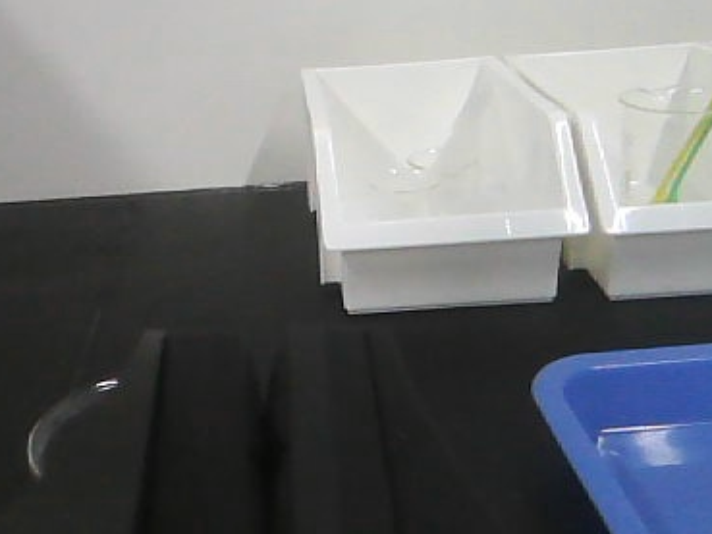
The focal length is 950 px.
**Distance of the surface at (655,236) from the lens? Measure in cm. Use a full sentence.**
The surface at (655,236) appears at a camera distance of 58.3 cm.

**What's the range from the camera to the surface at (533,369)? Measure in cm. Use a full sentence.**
From the lens, the surface at (533,369) is about 53.9 cm away.

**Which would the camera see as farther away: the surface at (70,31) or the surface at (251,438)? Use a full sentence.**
Out of the surface at (70,31) and the surface at (251,438), the one further from the camera is the surface at (70,31).

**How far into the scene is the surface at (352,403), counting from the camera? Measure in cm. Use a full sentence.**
The camera is separated from the surface at (352,403) by 9.8 cm.

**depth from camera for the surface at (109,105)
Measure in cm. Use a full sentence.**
The surface at (109,105) sits 79.9 cm from the camera.

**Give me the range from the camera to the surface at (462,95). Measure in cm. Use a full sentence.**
The surface at (462,95) lies at roughly 76.1 cm from the camera.

